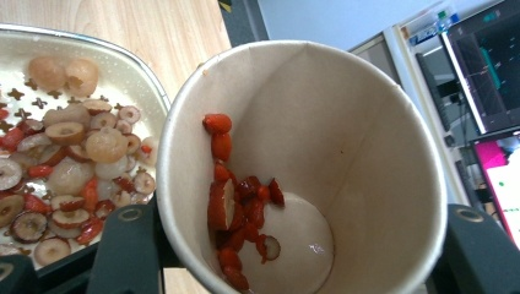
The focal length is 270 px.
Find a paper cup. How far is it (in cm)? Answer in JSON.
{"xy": [287, 87], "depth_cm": 10.7}
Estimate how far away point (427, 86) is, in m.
1.347
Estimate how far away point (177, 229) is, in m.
0.061
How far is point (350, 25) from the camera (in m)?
1.342
